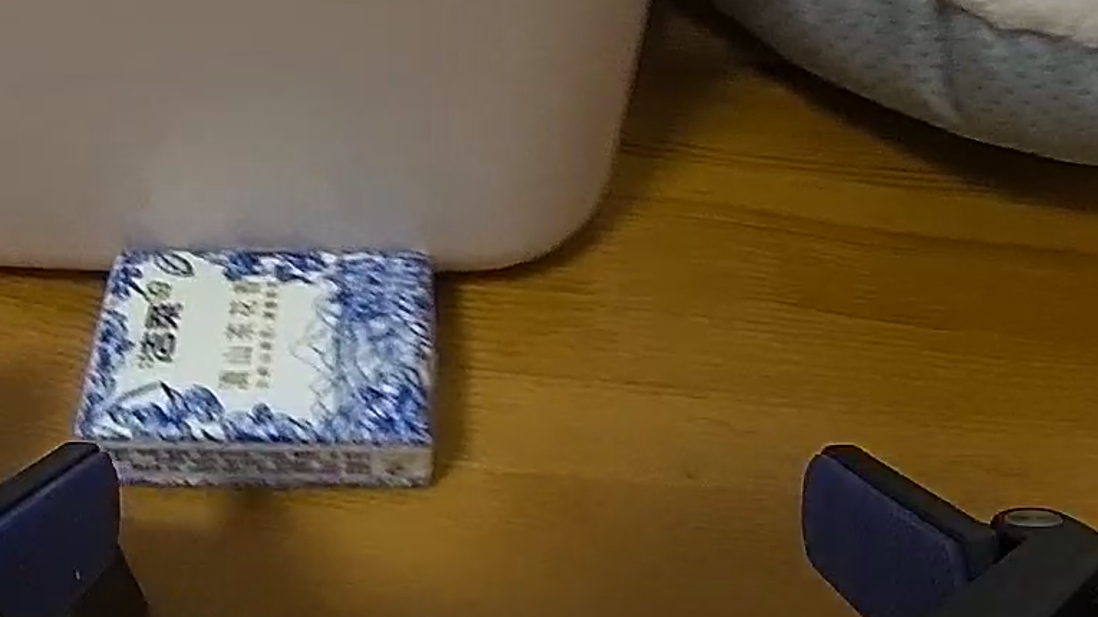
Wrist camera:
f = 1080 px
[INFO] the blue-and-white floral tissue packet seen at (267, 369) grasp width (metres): 0.06
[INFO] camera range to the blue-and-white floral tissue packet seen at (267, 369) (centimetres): 19
